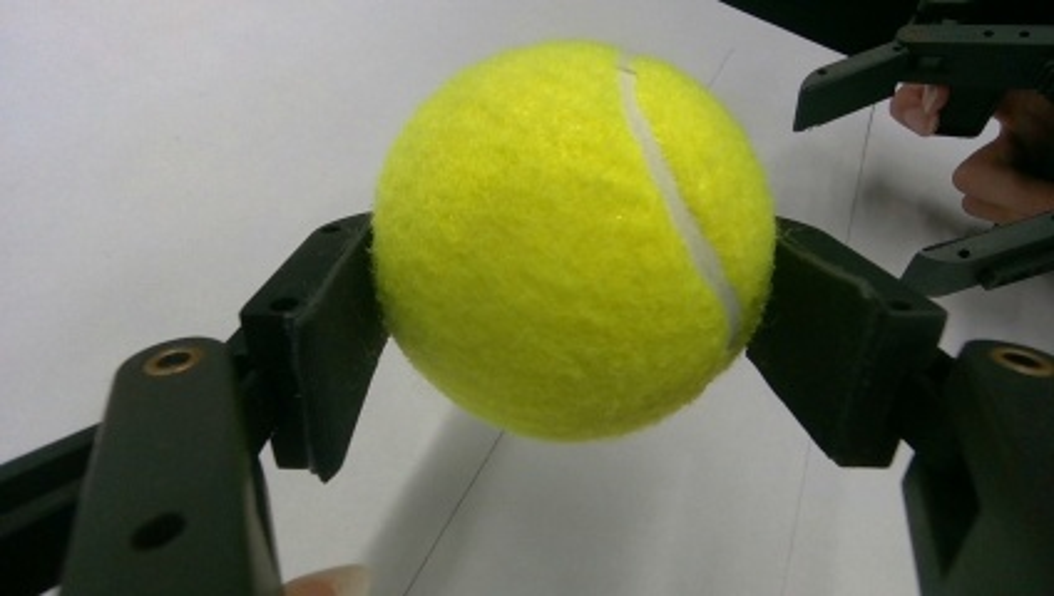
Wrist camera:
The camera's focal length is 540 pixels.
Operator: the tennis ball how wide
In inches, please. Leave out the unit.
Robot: 2.3
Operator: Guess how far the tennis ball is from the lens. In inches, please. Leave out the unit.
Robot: 2.7
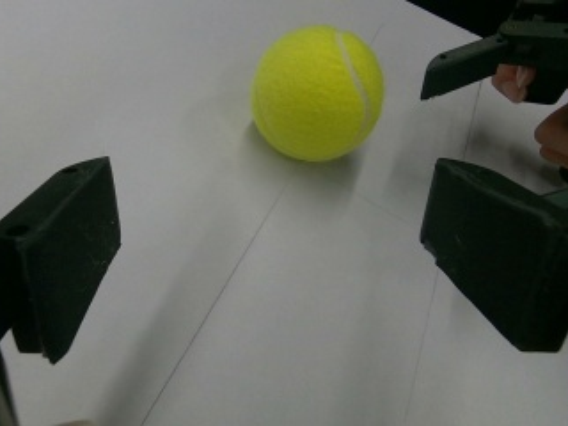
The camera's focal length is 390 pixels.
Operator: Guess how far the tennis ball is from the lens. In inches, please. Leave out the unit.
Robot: 6.7
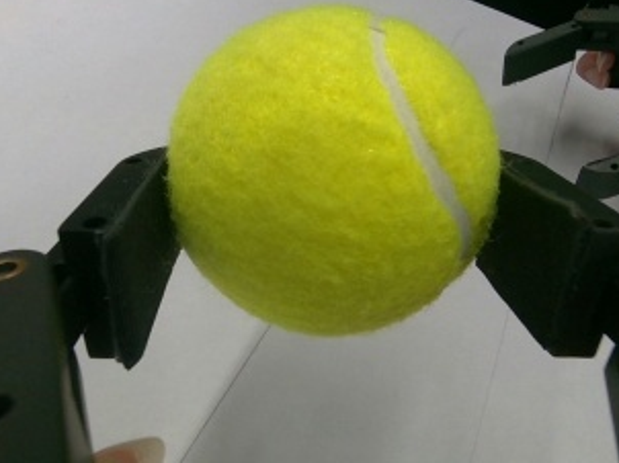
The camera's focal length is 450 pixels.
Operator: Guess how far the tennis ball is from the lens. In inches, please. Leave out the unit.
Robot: 2.7
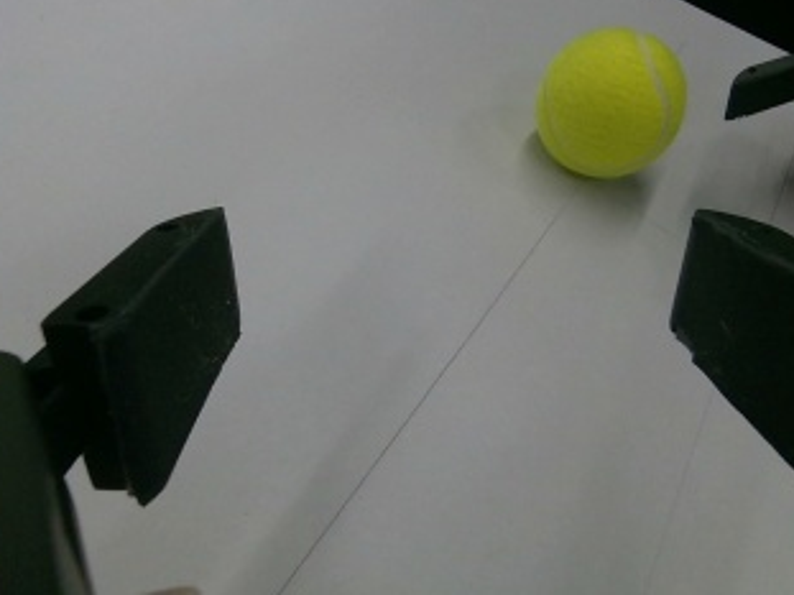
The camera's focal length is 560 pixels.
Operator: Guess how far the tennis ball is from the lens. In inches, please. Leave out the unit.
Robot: 9.1
